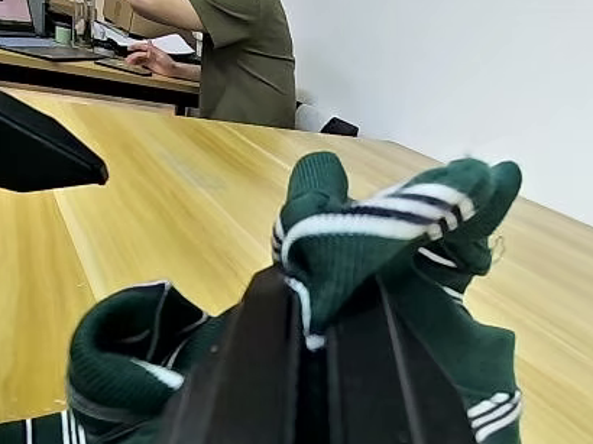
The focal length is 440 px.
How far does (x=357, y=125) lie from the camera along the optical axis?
3.771 ft

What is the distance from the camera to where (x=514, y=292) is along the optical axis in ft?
1.446

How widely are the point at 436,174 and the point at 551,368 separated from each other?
1.092 ft

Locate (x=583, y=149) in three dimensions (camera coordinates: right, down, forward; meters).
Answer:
(0.490, -0.123, 0.729)

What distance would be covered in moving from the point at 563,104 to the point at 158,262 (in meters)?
0.735

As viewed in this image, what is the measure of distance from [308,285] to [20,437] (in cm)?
19.0

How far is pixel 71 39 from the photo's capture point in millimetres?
1290

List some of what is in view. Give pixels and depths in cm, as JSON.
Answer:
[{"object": "cloth", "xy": [398, 222], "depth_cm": 7.3}]

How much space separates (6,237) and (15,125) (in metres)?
0.248

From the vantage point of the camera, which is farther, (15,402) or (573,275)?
(573,275)

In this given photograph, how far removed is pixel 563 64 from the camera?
0.741 m

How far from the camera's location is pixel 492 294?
1.415ft

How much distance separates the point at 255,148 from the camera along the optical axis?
0.749 meters

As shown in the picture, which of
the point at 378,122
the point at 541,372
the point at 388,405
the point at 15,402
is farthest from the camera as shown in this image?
the point at 378,122

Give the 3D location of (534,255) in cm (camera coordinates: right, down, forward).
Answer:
(31.0, 4.3, 55.7)

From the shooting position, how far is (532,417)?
281 mm

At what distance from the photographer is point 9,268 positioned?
1.022ft

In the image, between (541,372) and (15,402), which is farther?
(541,372)
